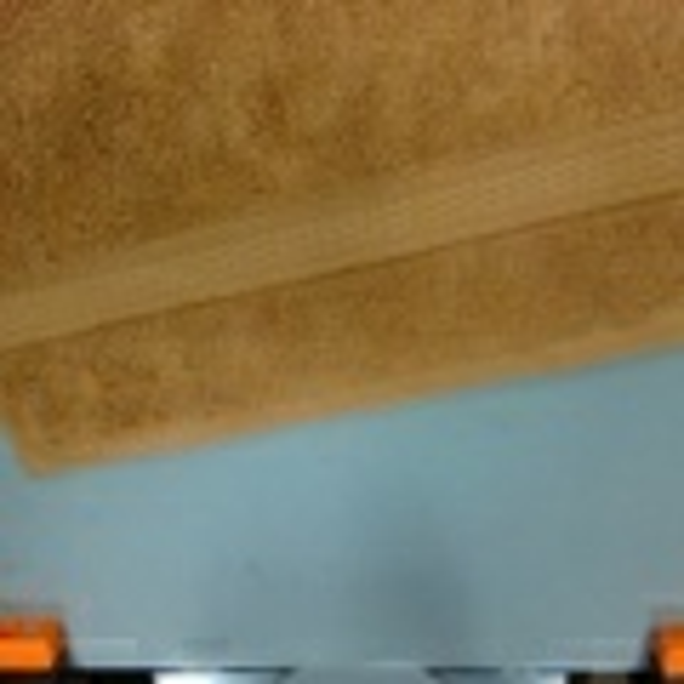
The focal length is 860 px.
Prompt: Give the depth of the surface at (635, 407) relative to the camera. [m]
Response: 0.341

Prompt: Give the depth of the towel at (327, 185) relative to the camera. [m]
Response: 0.299

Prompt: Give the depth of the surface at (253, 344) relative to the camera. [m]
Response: 0.322

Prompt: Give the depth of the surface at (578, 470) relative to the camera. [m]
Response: 0.352

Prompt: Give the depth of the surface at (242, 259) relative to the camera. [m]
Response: 0.309

